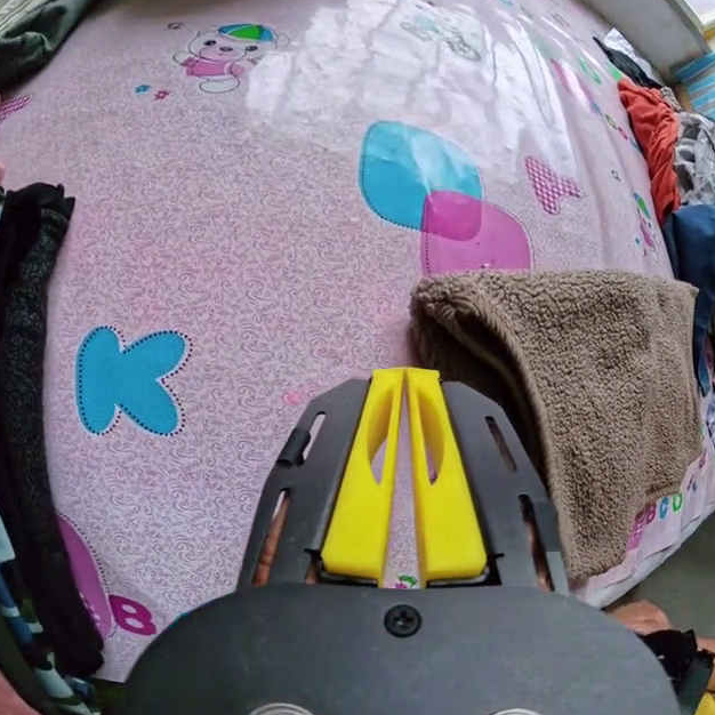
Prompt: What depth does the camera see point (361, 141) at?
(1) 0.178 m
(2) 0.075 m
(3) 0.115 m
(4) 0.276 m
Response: (4)

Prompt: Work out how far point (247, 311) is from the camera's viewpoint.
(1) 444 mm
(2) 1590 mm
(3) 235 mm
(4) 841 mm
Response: (3)

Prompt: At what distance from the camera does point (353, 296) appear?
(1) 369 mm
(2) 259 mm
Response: (2)

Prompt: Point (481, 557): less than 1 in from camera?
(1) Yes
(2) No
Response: (2)

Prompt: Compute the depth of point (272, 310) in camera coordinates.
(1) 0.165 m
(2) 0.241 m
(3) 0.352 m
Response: (2)

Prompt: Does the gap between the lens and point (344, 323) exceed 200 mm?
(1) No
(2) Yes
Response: (2)

